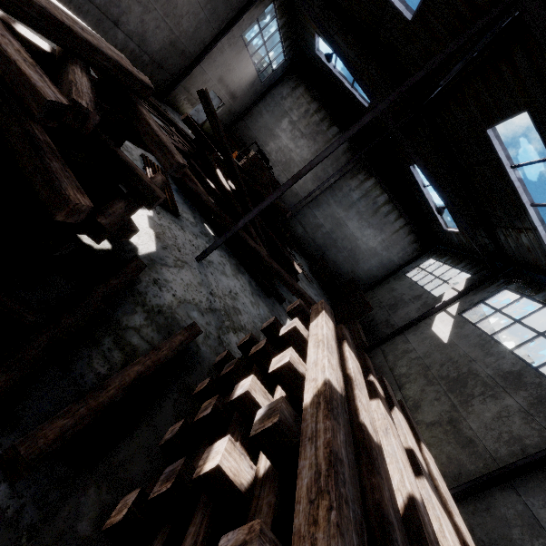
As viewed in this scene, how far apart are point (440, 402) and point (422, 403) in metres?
0.61

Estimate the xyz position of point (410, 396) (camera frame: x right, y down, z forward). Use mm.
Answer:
(4844, 4374, 10433)

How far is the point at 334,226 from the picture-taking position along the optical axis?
21.6 meters

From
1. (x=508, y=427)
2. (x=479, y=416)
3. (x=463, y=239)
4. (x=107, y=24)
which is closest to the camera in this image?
(x=508, y=427)

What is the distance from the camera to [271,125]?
20723 mm

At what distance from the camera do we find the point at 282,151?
20988 millimetres

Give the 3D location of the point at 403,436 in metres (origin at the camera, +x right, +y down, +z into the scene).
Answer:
(1.43, 1.81, 3.26)

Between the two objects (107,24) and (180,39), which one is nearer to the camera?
(107,24)

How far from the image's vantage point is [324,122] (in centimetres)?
2022

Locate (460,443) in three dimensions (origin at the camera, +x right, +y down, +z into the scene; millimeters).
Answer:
(4983, 4532, 7905)

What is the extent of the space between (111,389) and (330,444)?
2133 millimetres

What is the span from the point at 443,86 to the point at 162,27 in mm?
10379

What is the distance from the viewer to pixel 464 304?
42.5 ft

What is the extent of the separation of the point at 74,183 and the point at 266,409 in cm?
245

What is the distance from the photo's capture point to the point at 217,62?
14220 mm

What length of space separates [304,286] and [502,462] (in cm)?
952

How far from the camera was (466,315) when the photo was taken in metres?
38.6

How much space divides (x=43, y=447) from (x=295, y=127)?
869 inches

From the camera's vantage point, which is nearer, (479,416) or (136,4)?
(479,416)

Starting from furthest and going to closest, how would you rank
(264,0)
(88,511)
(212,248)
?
(264,0) → (212,248) → (88,511)

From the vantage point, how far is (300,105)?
66.3 ft

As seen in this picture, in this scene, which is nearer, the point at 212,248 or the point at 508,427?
the point at 212,248

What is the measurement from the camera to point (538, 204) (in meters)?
9.46
